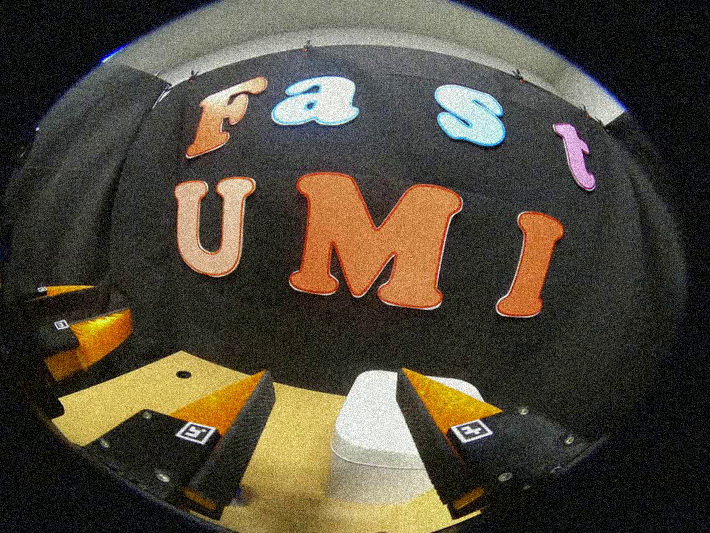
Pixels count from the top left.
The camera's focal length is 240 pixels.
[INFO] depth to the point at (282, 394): 588 mm
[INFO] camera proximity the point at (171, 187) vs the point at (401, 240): The point at (401, 240)
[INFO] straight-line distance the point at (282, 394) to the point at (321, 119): 848 mm
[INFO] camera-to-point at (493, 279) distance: 484 mm
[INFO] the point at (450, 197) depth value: 452 mm
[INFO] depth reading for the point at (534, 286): 469 mm
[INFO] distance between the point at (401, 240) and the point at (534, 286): 378 mm
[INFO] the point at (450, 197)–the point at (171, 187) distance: 822 mm
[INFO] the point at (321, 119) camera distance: 448 mm
